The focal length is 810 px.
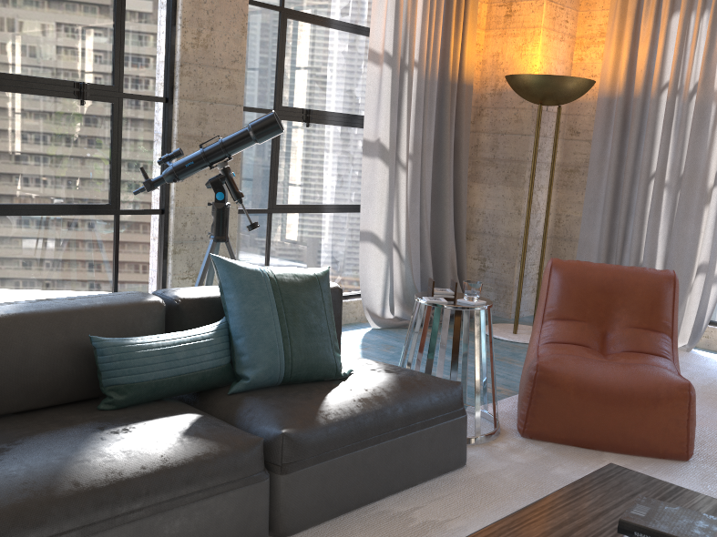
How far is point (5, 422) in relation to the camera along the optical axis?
7.92 ft

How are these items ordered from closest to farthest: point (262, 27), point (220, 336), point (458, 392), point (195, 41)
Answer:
point (220, 336) → point (458, 392) → point (195, 41) → point (262, 27)

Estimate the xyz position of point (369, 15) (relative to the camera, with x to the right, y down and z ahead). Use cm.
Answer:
(8, -174, 559)

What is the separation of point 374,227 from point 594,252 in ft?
5.92

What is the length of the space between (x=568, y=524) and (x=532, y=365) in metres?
1.60

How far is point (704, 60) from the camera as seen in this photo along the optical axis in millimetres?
5572

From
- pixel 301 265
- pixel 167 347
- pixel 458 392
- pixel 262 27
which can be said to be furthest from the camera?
pixel 301 265

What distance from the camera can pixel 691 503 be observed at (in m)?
2.32

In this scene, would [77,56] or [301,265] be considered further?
[301,265]

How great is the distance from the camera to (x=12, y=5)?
3.85 metres

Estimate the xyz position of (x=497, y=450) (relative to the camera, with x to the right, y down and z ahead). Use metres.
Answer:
(0.61, 0.80, 3.50)

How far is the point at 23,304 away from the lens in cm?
257

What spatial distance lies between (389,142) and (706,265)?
2.40 metres

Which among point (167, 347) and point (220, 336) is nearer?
point (167, 347)

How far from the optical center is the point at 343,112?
555cm

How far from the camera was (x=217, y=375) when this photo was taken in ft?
9.22

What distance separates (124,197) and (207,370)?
6.47 feet

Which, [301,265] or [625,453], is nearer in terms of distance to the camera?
[625,453]

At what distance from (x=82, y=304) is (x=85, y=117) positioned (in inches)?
73.0

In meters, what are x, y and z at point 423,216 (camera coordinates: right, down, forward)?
(0.47, -0.38, 5.86)

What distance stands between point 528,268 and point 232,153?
3244 mm

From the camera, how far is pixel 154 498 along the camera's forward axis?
86.6 inches

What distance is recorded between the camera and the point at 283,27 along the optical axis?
5.05 meters
